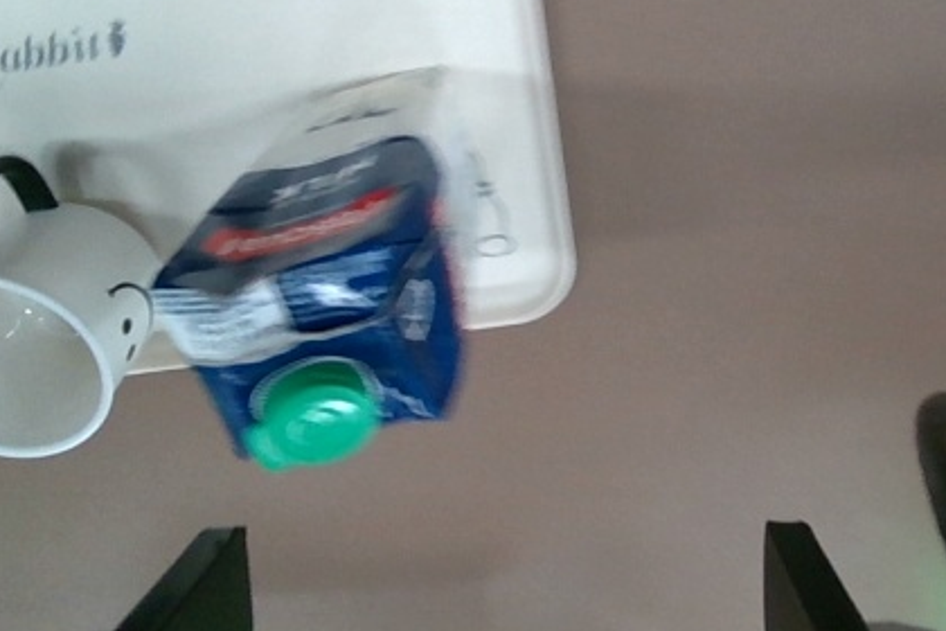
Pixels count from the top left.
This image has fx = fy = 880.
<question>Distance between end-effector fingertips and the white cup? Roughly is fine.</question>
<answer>37 cm</answer>
